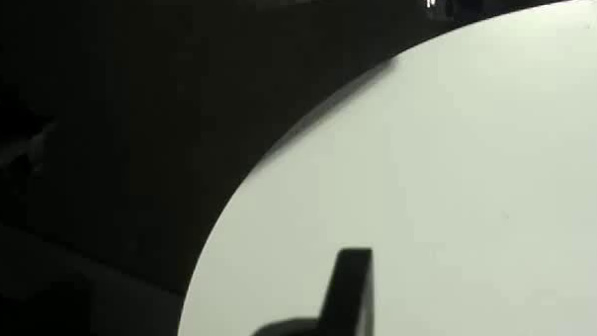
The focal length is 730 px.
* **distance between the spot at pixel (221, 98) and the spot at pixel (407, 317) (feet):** 3
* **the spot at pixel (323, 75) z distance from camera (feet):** 5
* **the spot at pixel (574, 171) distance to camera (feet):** 2
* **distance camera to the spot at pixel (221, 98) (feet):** 5
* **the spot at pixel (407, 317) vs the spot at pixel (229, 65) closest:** spot at pixel (407, 317)
